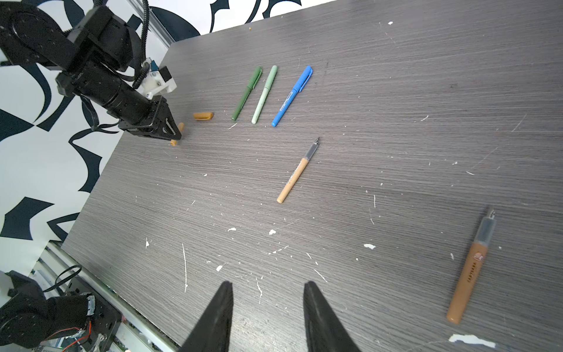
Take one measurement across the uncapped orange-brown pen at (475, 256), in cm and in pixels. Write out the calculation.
Physical size ≈ 11.9 cm
Edges: (451, 322), (493, 211)
Size in pixels = √((493 - 451)² + (322 - 211)²) = 119 px
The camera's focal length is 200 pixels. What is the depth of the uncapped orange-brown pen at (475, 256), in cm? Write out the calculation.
Depth = focal length × physical size / size in pixels = 200 × 11.9 / 119 = 20.0 cm
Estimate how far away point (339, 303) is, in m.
0.24
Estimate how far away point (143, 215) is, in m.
0.45
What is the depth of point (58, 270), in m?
0.49
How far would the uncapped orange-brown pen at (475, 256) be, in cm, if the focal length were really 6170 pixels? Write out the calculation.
Depth = focal length × physical size / size in pixels = 6170 × 11.9 / 119 = 617.0 cm
